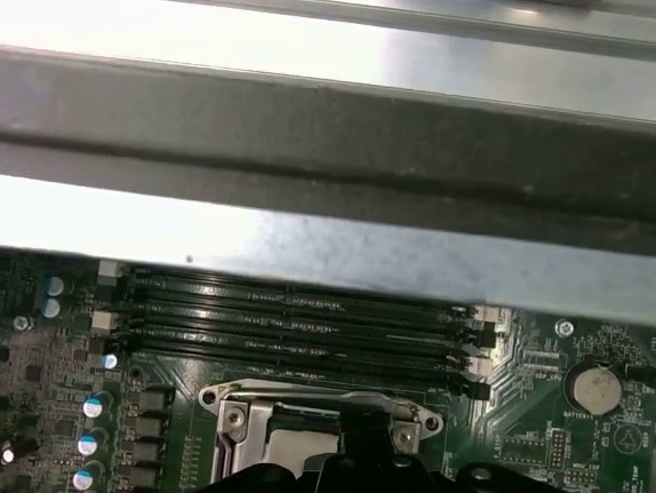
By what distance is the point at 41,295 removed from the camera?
0.628 ft

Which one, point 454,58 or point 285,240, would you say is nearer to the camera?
point 285,240

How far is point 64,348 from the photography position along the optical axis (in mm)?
190

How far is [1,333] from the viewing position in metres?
0.190

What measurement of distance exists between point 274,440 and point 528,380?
10.9 centimetres

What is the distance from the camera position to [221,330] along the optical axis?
18.9cm

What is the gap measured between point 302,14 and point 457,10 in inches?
3.03

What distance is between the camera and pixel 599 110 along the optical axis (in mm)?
220

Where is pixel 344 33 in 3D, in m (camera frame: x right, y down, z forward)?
(0.008, -0.104, 0.225)

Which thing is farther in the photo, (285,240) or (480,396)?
(480,396)

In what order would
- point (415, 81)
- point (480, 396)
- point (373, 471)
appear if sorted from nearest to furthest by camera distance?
point (373, 471), point (480, 396), point (415, 81)

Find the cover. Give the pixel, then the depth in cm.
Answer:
[239, 418], 18.2 cm

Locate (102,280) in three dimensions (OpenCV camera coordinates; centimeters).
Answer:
(-8.7, 1.3, 17.6)

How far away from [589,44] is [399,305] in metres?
0.164

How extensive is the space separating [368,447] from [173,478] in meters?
0.106

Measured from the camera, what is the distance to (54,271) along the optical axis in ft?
0.630

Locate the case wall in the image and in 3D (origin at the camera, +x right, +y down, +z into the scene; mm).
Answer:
(318, 150), at (-1, -9, 43)

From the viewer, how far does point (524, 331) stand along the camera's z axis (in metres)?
0.190

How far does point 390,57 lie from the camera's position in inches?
8.80
